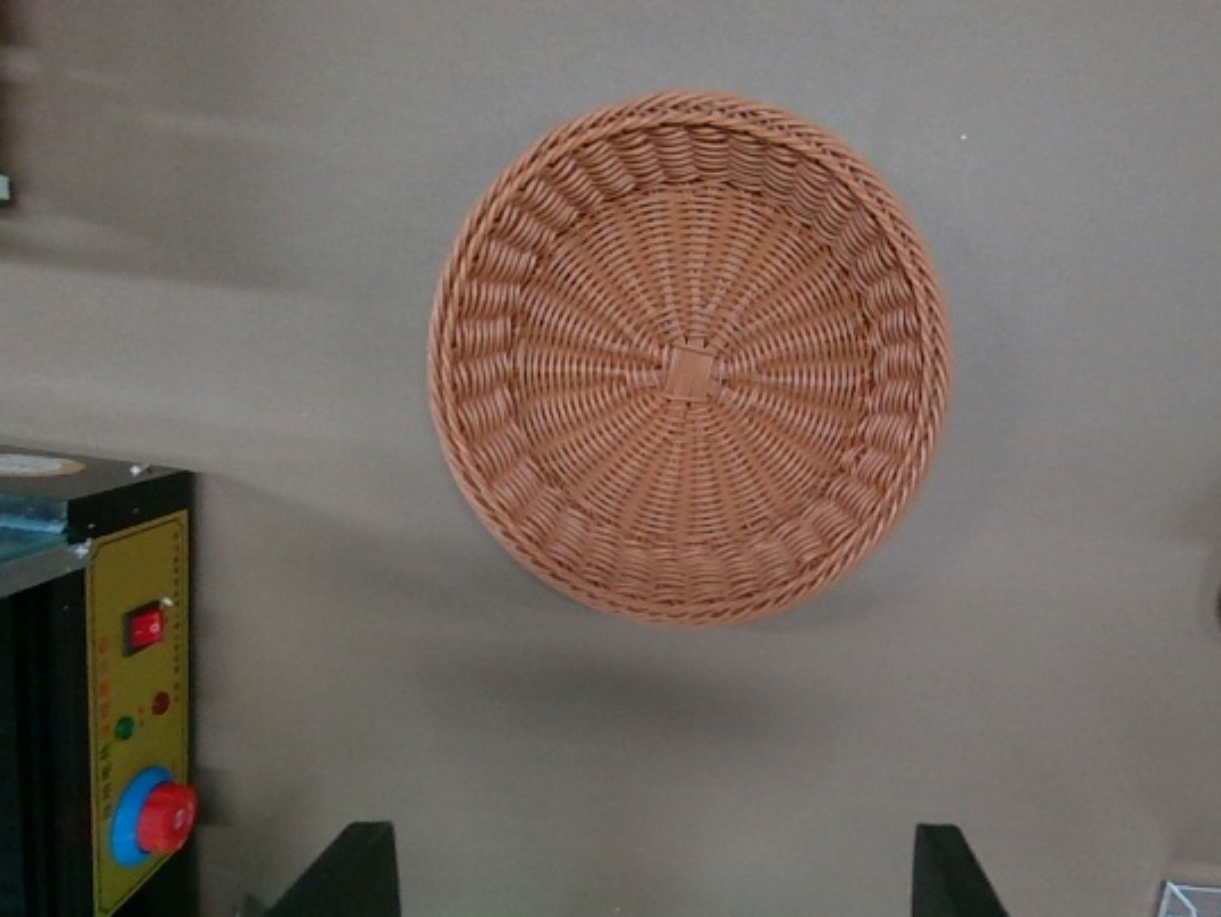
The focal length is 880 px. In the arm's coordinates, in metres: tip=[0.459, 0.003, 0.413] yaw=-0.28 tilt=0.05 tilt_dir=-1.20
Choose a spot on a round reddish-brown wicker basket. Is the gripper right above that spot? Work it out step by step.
Round reddish-brown wicker basket: at (688, 327)
Spot straight below the gripper: (685, 511)
Error right in the image: about 0.003 m
Error up in the image: about 0.111 m
Image right, in the arm's axes = (cos(yaw), sin(yaw)) = (cos(-0.28), sin(-0.28)) = (0.961, -0.276)
Image up, in the arm's axes = (-sin(yaw), cos(yaw)) = (0.276, 0.961)
Move = error right * image right + error up * image up = 0.003 * (0.961, -0.276) + 0.111 * (0.276, 0.961) = (0.034, 0.106) m
Goal = tip + move = (0.459, 0.003) + (0.034, 0.106) = (0.493, 0.109) m
Length of the move = sqrt(0.034^2 + 0.106^2) = 0.111 m
Lined up (within 0.02 m)? 0.111 >= 0.02, so no
